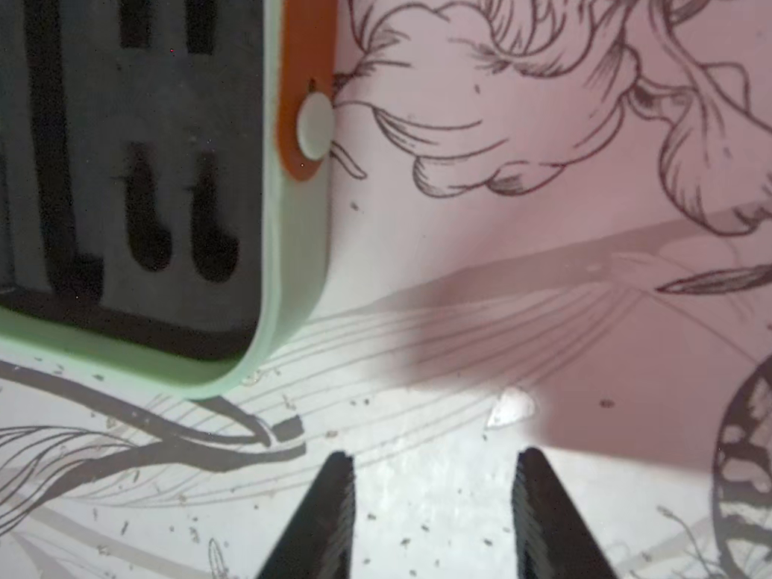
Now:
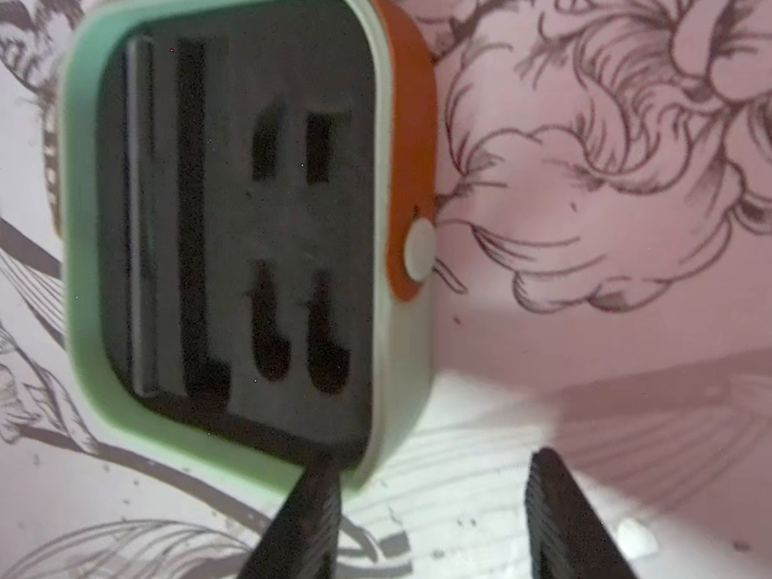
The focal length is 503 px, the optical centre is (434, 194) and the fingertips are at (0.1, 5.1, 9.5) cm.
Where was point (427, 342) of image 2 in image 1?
[324, 229]
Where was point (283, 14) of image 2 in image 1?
out of view
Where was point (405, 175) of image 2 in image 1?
[299, 49]
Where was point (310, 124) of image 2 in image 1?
out of view
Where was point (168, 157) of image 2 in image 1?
[12, 16]
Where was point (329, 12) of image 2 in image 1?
out of view
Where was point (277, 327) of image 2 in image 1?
[156, 215]
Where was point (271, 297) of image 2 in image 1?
[149, 181]
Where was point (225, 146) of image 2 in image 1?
[86, 5]
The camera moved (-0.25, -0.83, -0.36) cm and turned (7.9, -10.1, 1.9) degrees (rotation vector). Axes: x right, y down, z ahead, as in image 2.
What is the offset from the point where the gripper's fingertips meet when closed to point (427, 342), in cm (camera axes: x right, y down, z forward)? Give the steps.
Same point in image 1: (324, 229)
Lens distortion: small, but non-square pixels can throw off triangulation
Depth by eye ≈ 11.1 cm
Right of the camera ≈ -0.1 cm
Down from the camera ≈ 3.0 cm
From the fingertips = (right, down, depth) − fingertips = (-0.1, 3.0, 11.1) − (0.1, 5.1, 9.5) = (-0.2, -2.1, 1.6) cm
Between the fingers? no
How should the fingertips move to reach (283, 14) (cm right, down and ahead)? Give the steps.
Same point in image 1: out of view, so can't triangulate
Depth by eye ≈ 11.1 cm
Right of the camera ≈ -3.3 cm
Down from the camera ≈ -3.7 cm
From the fingertips = (right, down, depth) − fingertips = (-3.3, -3.7, 11.1) − (0.1, 5.1, 9.5) = (-3.4, -8.8, 1.6) cm
Between the fingers? no
